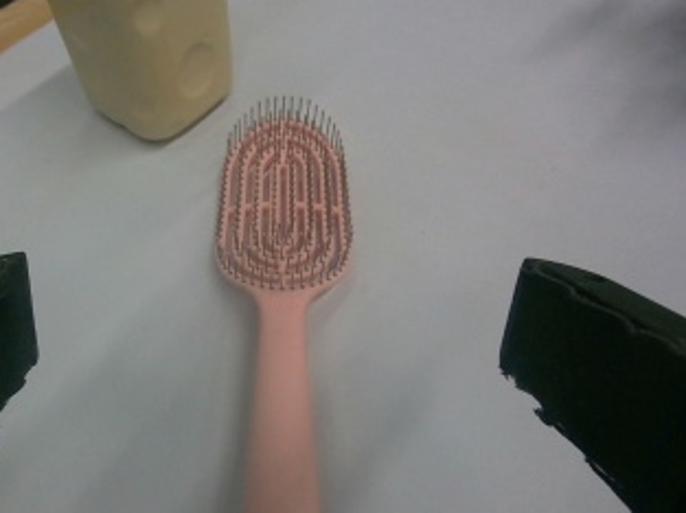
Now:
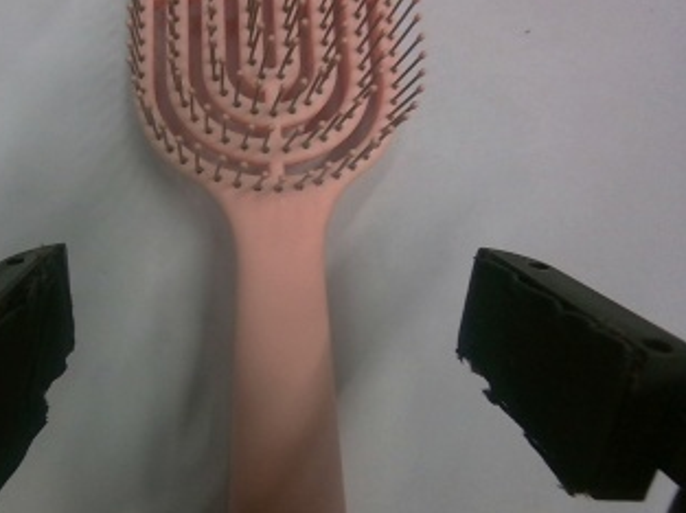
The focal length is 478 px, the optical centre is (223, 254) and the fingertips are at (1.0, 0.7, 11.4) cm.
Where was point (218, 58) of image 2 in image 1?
[256, 236]
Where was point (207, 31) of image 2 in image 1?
[252, 225]
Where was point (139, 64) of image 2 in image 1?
[219, 239]
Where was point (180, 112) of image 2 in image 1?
[236, 258]
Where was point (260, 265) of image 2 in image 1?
[270, 322]
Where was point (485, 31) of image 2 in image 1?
[399, 233]
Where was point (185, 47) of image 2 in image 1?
[241, 231]
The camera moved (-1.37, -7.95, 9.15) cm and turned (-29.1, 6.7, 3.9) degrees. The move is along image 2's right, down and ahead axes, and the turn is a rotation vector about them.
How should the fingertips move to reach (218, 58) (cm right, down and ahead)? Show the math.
Match in image 1: (256, 236)
Lens distortion: small
Corrected for the turn = (256, 236) rotated by (29.1, -6.7, -3.9) degrees = (189, -37)
Shift in y = -37 - 58 = -95 px
Pixels from centre = -37 - 254 = -291 px
Depth = (focal length * move down - pixels from centre * move ahead) / shift = (478 * (-7.95) - (-291) * 9.15) / (-95) = (-3800.1 - (-2662.65)) / (-95) = -1137.45 / (-95) = 12.0 cm
Right of the camera = (x - centre x) * depth / focal length = (218 - 223) * 12.0 / 478 = -0.1 cm
Down from the camera = (y - centre y) * depth / focal length = (58 - 254) * 12.0 / 478 = -4.9 cm
Offset = (right, down, depth) - fingertips = (-0.1, -4.9, 12.0) - (1.0, 0.7, 11.4) = (-1.1, -5.6, 0.6) cm
Is that point where the fingertips would close? no
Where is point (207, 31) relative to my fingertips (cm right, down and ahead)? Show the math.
Match in image 1: (252, 225)
Lens distortion: small
Corrected for the turn = (252, 225) rotated by (29.1, -6.7, -3.9) degrees = (183, -52)
Shift in y = -52 - 31 = -83 px
Pixels from centre = -52 - 254 = -306 px
Depth = (focal length * move down - pixels from centre * move ahead) / shift = (478 * (-7.95) - (-306) * 9.15) / (-83) = (-3800.1 - (-2799.9)) / (-83) = -1000.2 / (-83) = 12.1 cm
Right of the camera = (x - centre x) * depth / focal length = (207 - 223) * 12.1 / 478 = -0.4 cm
Down from the camera = (y - centre y) * depth / focal length = (31 - 254) * 12.1 / 478 = -5.6 cm
Offset = (right, down, depth) - fingertips = (-0.4, -5.6, 12.1) - (1.0, 0.7, 11.4) = (-1.4, -6.3, 0.7) cm
Is that point where the fingertips would close? no
